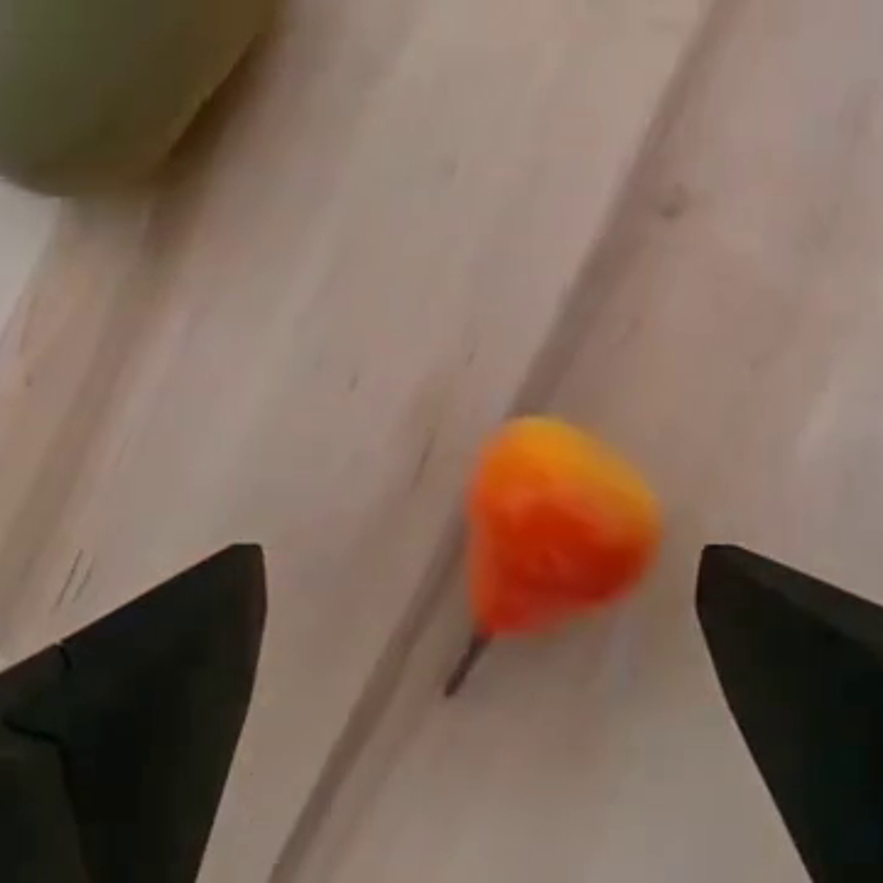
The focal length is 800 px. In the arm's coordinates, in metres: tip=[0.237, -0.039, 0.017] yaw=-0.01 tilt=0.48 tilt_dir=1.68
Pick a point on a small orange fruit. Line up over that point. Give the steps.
Small orange fruit: at (553, 521)
Going straight down, the gripper lands at: (488, 585)
Gap right in the image ≈ 0.009 m
Gap up in the image ≈ 0.009 m
Image right, in the arm's axes = (cos(yaw), sin(yaw)) = (cos(-0.01), sin(-0.01)) = (1.000, -0.010)
Image up, in the arm's axes = (-sin(yaw), cos(yaw)) = (0.010, 1.000)
Move = gap right * image right + gap up * image up = 0.009 * (1.000, -0.010) + 0.009 * (0.010, 1.000) = (0.009, 0.009) m
Goal = tip + move = (0.237, -0.039) + (0.009, 0.009) = (0.246, -0.030) m
Length of the move = sqrt(0.009^2 + 0.009^2) = 0.013 m
Already lined up (within 0.02 m)? 0.013 < 0.02, so yes
